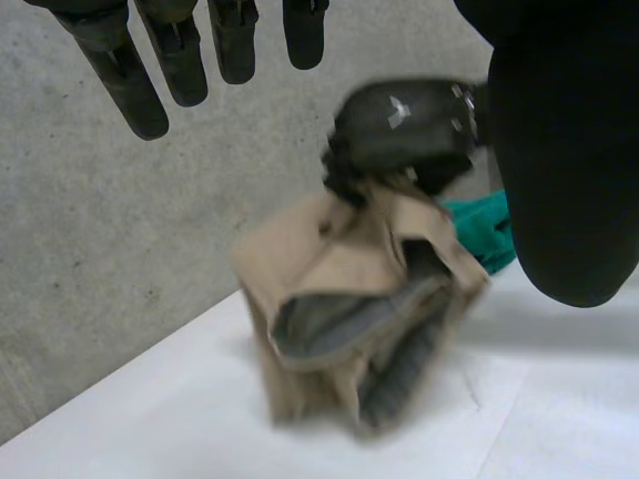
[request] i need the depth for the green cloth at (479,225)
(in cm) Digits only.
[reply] 55.0
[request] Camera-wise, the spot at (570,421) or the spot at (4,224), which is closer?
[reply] spot at (570,421)
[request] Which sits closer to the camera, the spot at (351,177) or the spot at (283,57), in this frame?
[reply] spot at (351,177)
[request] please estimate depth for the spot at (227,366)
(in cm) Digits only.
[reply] 54.4
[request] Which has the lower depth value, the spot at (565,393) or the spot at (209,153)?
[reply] spot at (565,393)
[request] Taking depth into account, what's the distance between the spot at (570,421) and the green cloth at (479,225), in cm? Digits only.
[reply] 28.3
